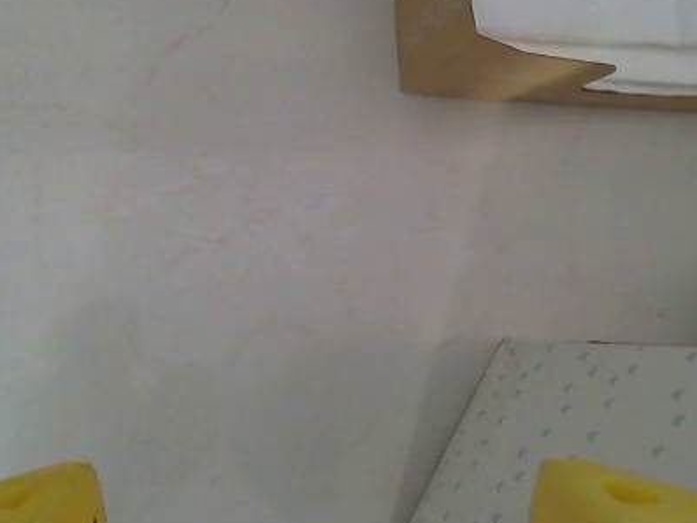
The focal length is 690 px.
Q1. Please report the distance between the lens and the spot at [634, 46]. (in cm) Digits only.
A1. 27.6

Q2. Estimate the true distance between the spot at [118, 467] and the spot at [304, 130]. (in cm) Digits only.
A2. 13.8

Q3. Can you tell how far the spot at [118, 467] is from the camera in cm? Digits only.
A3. 22.8

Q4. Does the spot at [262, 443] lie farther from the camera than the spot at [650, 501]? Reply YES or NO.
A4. YES.

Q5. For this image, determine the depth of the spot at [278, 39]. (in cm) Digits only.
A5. 26.4

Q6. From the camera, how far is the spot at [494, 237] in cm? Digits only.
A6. 28.8

